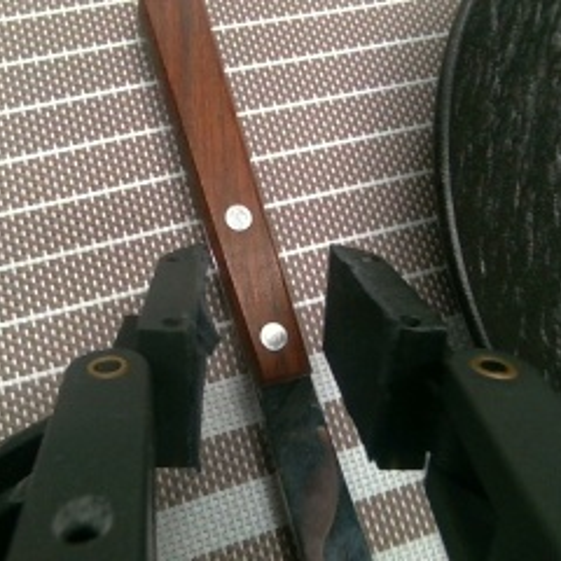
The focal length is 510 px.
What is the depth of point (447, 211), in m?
0.103
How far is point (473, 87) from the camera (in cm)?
11.3
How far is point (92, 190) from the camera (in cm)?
12.1
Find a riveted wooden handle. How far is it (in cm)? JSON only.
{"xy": [246, 248], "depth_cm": 10.1}
